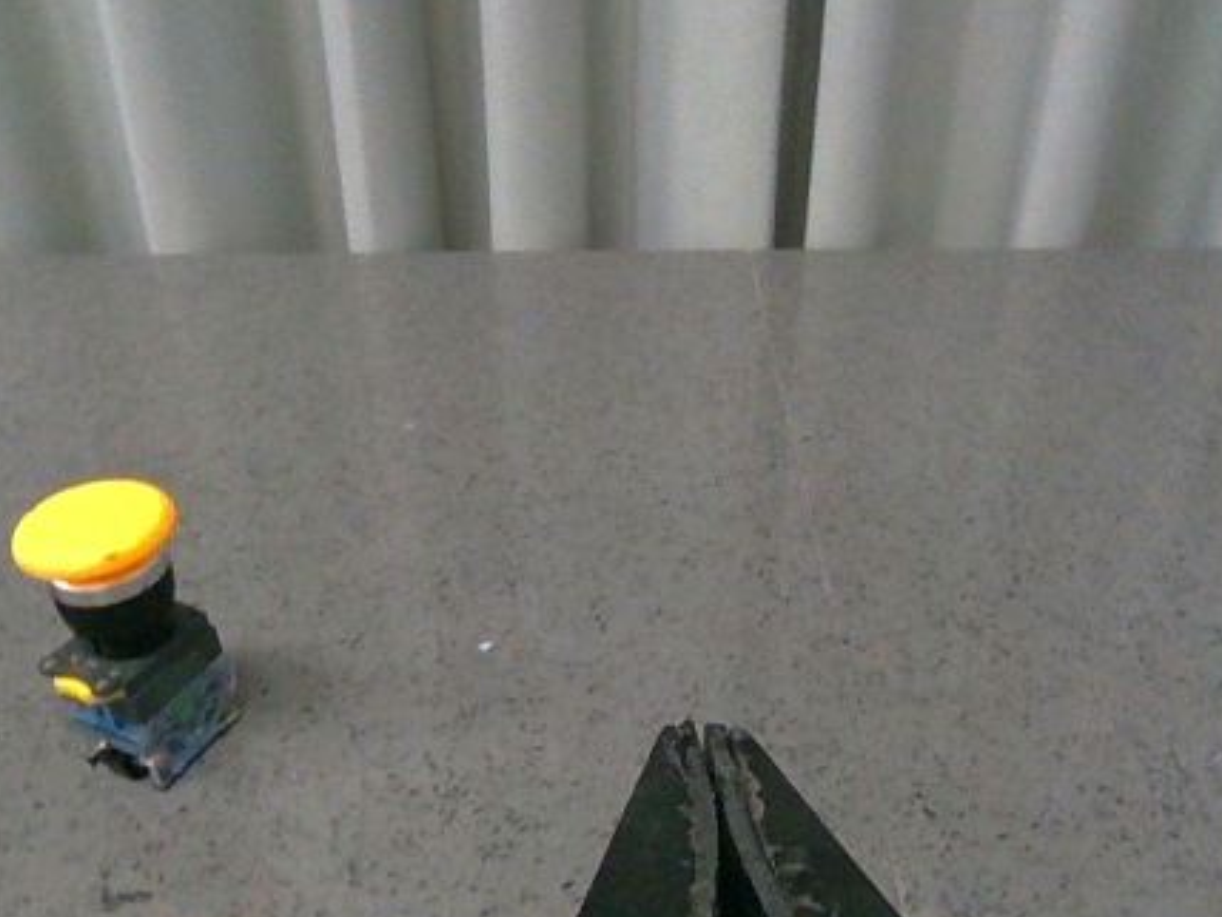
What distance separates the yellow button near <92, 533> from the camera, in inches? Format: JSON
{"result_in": 11.0}
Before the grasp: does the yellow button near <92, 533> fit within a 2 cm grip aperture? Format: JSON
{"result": false}
